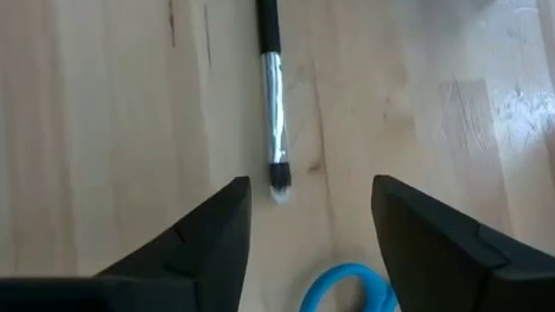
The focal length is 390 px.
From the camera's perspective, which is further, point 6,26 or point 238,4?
point 238,4

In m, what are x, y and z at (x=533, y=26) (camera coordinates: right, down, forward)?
(0.131, -0.066, 0.190)

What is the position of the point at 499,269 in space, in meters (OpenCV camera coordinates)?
(0.035, 0.018, 0.061)

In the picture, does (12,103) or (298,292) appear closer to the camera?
(12,103)

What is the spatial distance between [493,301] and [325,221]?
0.294 ft

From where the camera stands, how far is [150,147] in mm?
132

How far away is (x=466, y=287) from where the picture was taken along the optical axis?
0.07 m

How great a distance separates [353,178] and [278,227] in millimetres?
36

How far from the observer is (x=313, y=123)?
151 millimetres

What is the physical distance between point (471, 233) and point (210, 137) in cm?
9.1

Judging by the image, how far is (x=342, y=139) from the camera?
15.4 centimetres

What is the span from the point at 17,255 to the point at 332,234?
0.10 metres

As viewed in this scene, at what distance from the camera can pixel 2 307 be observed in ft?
0.12

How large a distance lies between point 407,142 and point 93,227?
0.404 ft

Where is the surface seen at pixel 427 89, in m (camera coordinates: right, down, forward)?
(0.066, -0.029, 0.168)

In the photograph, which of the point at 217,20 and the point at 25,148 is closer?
the point at 25,148

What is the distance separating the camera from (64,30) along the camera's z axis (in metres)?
0.13

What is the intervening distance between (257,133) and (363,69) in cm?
5.3

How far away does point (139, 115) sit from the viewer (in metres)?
0.13

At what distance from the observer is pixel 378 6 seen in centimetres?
16.3

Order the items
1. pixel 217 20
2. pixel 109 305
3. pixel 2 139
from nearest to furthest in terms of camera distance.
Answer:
1. pixel 109 305
2. pixel 2 139
3. pixel 217 20

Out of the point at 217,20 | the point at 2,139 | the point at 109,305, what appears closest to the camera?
the point at 109,305

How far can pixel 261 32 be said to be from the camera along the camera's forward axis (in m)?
0.14
